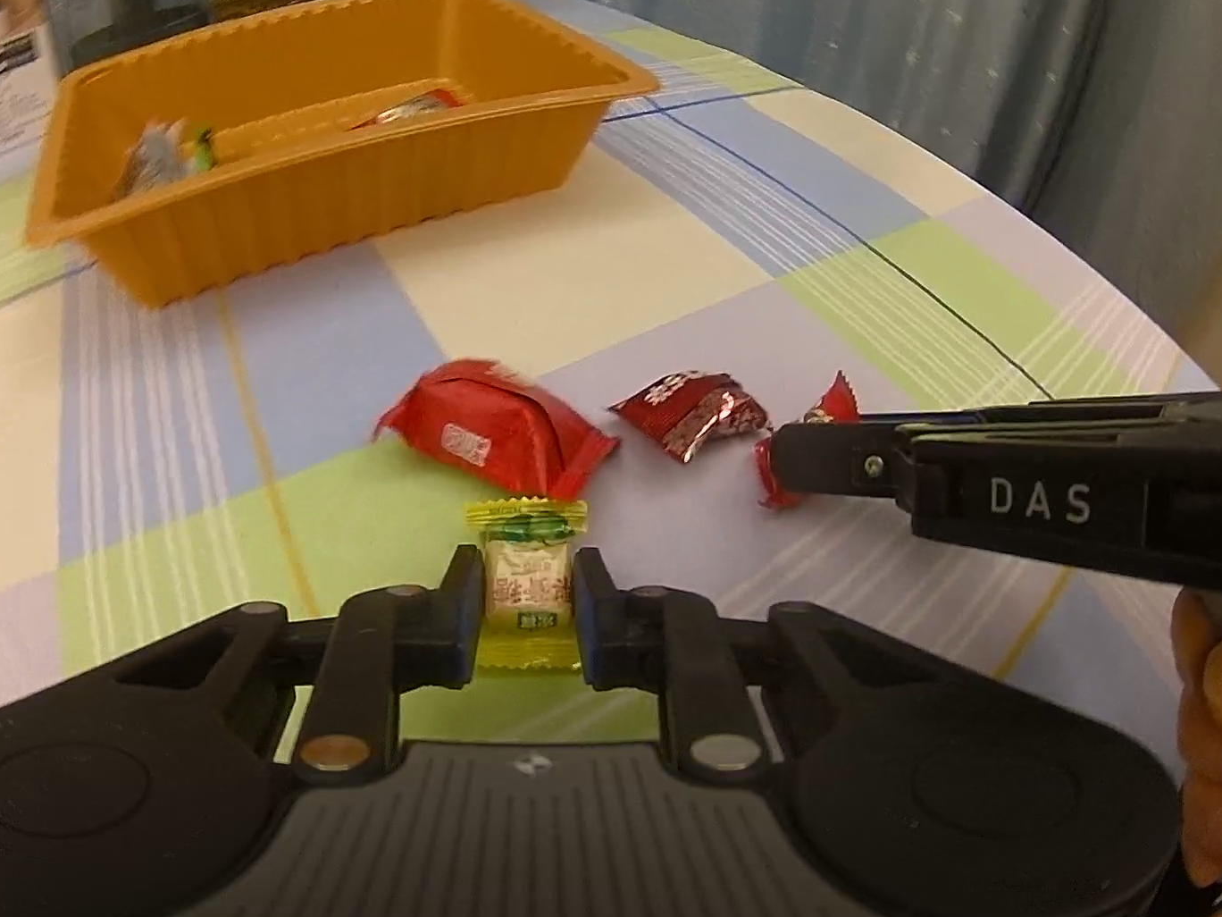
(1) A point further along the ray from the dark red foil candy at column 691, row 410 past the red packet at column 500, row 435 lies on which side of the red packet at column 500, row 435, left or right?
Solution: left
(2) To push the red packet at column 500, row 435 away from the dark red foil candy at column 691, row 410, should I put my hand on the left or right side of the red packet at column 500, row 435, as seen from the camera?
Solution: right
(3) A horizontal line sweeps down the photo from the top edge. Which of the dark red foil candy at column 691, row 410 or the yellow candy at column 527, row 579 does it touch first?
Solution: the dark red foil candy
